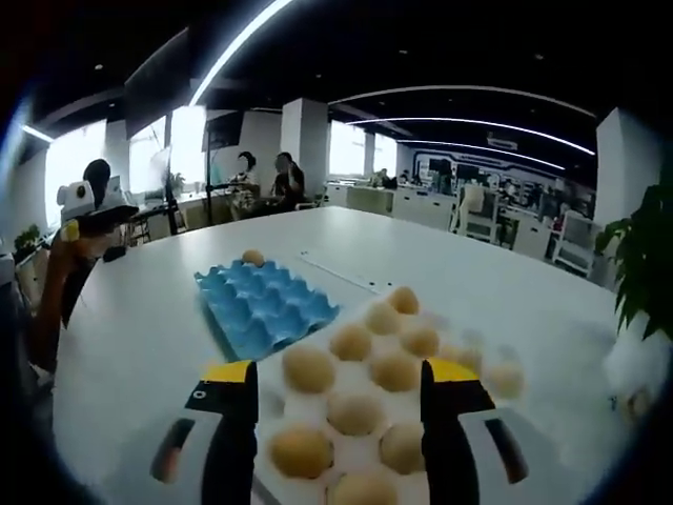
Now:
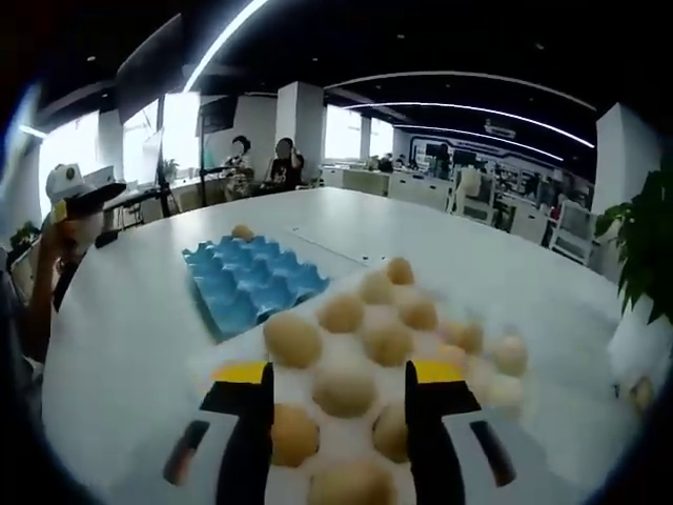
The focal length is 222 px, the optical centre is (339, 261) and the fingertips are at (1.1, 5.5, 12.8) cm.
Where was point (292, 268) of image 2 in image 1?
[303, 296]
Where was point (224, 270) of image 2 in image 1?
[238, 298]
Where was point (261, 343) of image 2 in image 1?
[279, 372]
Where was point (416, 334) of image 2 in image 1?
[420, 360]
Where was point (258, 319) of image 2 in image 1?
[273, 347]
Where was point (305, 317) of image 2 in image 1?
[318, 347]
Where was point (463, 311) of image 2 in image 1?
[463, 338]
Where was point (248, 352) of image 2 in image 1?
[267, 380]
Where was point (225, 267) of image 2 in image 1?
[239, 295]
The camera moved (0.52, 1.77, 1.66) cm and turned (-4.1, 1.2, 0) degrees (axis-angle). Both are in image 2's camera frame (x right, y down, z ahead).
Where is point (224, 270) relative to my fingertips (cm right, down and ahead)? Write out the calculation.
Match in image 1: (238, 298)
Lens distortion: too large to triangulate
Estimated depth ≈ 24.6 cm
Right of the camera ≈ -14.1 cm
Down from the camera ≈ 1.2 cm
Offset = (right, down, depth) - fingertips = (-14.1, 1.2, 24.6) - (1.1, 5.5, 12.8) = (-15.2, -4.3, 11.8) cm
If I closed now, would that point be between the fingertips? no
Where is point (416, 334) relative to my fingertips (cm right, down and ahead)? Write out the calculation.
Match in image 1: (420, 360)
Lens distortion: too large to triangulate
Estimated depth ≈ 17.3 cm
Right of the camera ≈ 6.5 cm
Down from the camera ≈ 6.2 cm
Offset = (right, down, depth) - fingertips = (6.5, 6.2, 17.3) - (1.1, 5.5, 12.8) = (5.4, 0.7, 4.5) cm
If I closed now, would that point be between the fingertips? no
